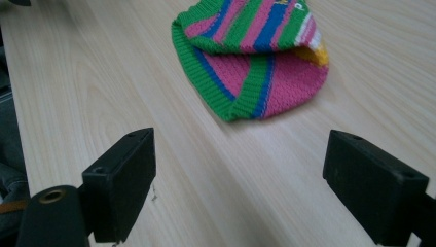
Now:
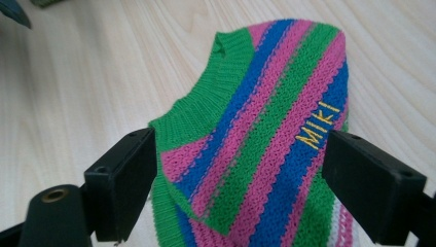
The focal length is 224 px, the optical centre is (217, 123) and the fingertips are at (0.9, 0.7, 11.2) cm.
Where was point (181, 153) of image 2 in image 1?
[200, 24]
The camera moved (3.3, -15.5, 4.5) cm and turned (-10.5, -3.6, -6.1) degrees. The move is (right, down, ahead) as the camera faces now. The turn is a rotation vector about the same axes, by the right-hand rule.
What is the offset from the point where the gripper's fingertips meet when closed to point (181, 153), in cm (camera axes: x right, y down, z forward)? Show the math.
Same point in image 1: (200, 24)
Lens distortion: small
With the camera's turn undone = (200, 24) rotated by (10.5, 3.6, 6.1) degrees = (227, -30)
Parallax in y = -30 - 153 = -183 px
Pixels from centre = -30 - 123 = -153 px
Depth = (focal length * move down - pixels from centre * move ahead) / parallax = (224 * (-15.5) - (-153) * 4.5) / (-183) = (-3472 - (-688.5)) / (-183) = -2783.5 / (-183) = 15.2 cm
Right of the camera = (x - centre x) * depth / focal length = (181 - 217) * 15.2 / 224 = -2.4 cm
Down from the camera = (y - centre y) * depth / focal length = (153 - 123) * 15.2 / 224 = 2.0 cm
Offset = (right, down, depth) - fingertips = (-2.4, 2.0, 15.2) - (0.9, 0.7, 11.2) = (-3.3, 1.3, 4.0) cm
Between the fingers? no
